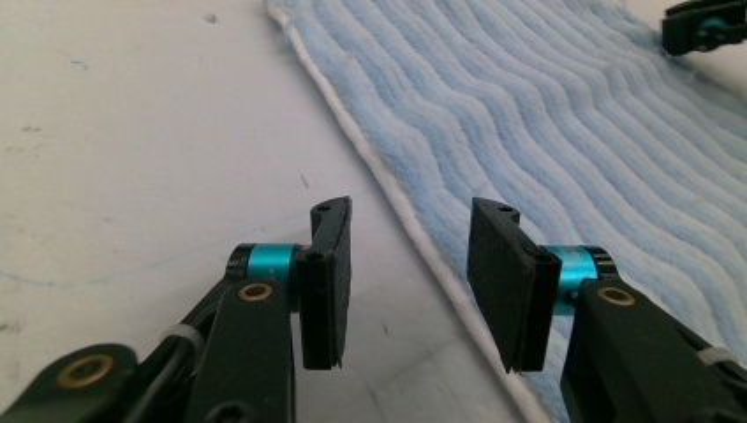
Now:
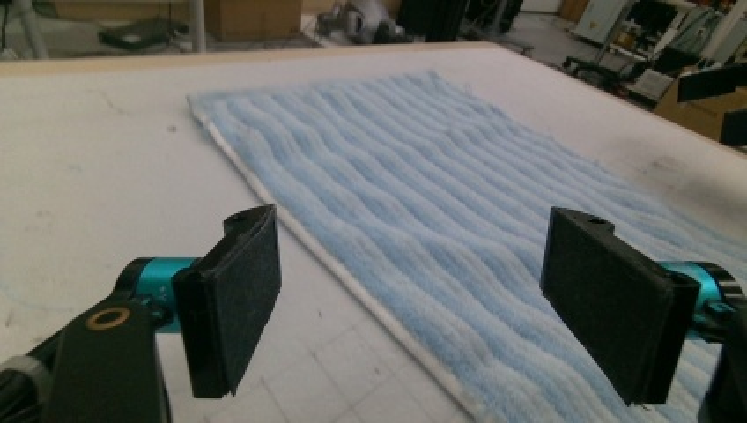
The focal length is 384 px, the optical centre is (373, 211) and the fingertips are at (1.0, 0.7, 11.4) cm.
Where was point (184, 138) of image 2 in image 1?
[231, 34]
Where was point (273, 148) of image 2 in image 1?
[377, 84]
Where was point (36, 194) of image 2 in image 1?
[26, 98]
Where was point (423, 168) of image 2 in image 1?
[567, 126]
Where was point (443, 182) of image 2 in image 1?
[592, 153]
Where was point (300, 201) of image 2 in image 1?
[415, 168]
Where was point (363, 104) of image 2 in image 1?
[489, 19]
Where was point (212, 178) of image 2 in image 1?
[282, 107]
